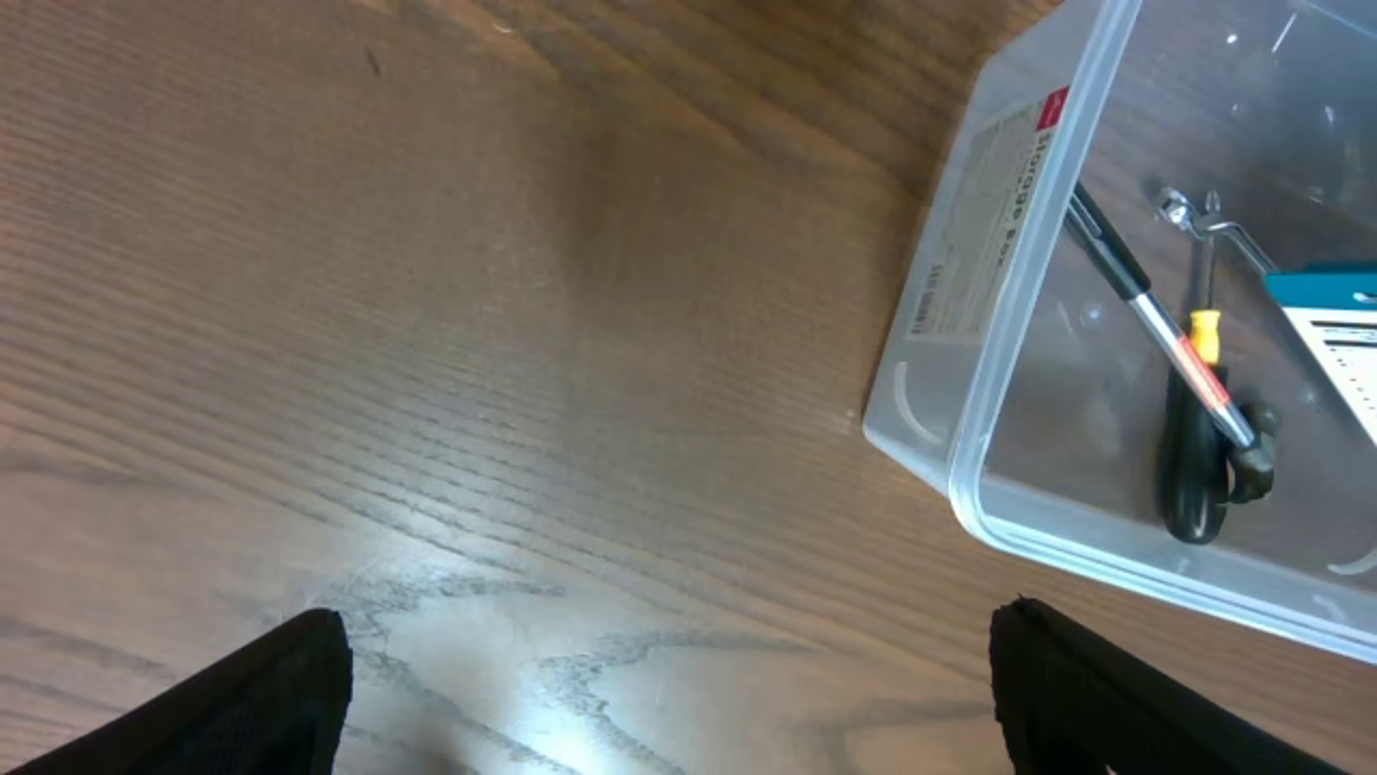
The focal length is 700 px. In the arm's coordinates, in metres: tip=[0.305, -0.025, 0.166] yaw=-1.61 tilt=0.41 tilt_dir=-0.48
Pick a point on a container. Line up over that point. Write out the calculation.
Container: at (1216, 100)
Going straight down, the gripper lands at: (608, 435)
Error right in the picture ≈ 0.258 m
Error up in the picture ≈ 0.142 m
Picture right, in the arm's axes = (cos(yaw), sin(yaw)) = (cos(-1.61), sin(-1.61)) = (-0.039, -0.999)
Picture up, in the arm's axes = (-sin(yaw), cos(yaw)) = (0.999, -0.039)
Move = error right × picture right + error up × picture up = 0.258 × (-0.039, -0.999) + 0.142 × (0.999, -0.039) = (0.132, -0.263) m
Target = tip + move = (0.305, -0.025) + (0.132, -0.263) = (0.437, -0.288) m
Distance to move = √(0.132² + (-0.263)²) = 0.294 m
Already lined up (within 0.02 m)? 0.294 ≥ 0.02, so no
